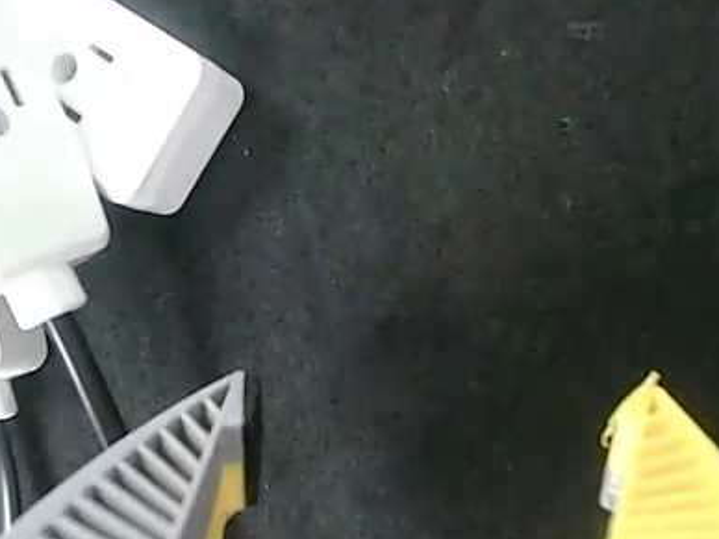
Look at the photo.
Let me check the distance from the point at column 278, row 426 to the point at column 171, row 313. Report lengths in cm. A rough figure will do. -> about 3 cm
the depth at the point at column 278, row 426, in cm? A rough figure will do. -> about 15 cm
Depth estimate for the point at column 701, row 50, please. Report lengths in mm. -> about 142 mm
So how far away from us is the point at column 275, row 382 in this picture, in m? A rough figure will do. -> about 0.15 m
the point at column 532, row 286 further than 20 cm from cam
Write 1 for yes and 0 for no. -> 0
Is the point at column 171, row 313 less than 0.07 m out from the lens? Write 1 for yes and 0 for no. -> 0
